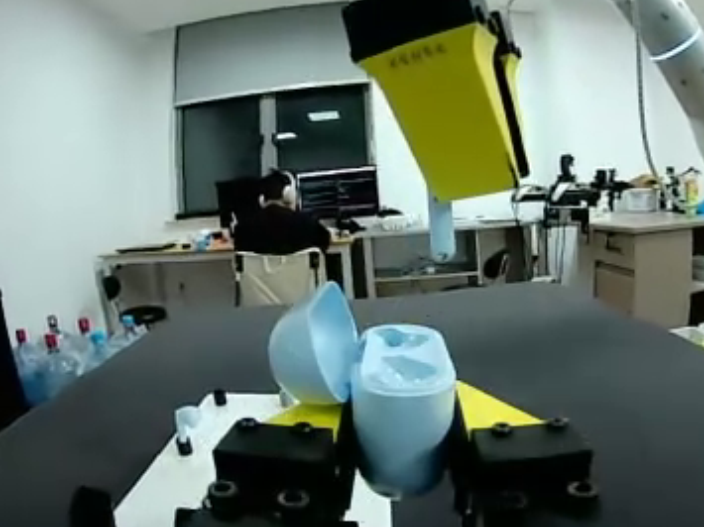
Question: What is the distance between the camera and the open blue earbud case seen at column 405, row 383? Use feet.
Answer: approximately 0.3 ft

Question: Please tell me the depth of the spot at column 108, row 197 as seen from the camera. Use feet.
Answer: approximately 8.2 ft

Question: Is the distance from the camera to the spot at column 607, row 434 smaller than the distance from the camera to the spot at column 645, row 280? (yes/no)
Answer: yes

